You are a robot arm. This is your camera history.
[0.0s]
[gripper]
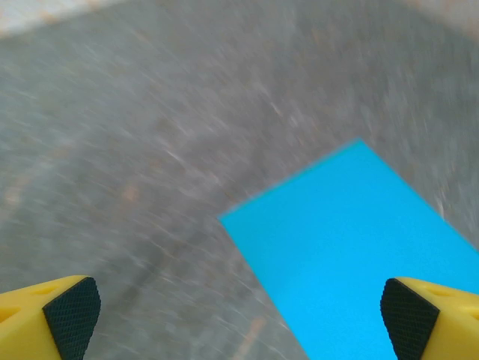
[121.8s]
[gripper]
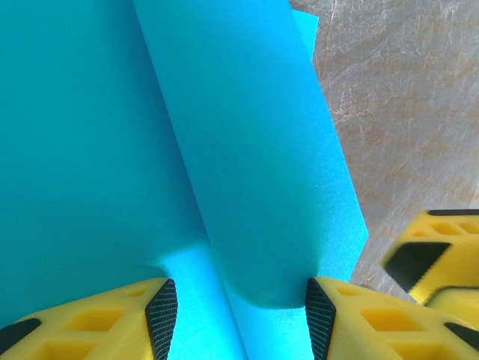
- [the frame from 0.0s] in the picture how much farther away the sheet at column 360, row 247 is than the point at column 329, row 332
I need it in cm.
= 3.9
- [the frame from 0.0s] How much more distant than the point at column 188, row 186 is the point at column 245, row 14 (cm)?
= 17.3
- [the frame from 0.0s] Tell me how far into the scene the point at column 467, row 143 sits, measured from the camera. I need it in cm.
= 34.5
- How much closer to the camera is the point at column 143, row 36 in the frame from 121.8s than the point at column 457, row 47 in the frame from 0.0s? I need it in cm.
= 38.1
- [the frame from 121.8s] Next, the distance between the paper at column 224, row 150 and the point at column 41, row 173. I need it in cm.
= 4.4
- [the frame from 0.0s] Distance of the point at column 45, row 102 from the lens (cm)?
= 35.2
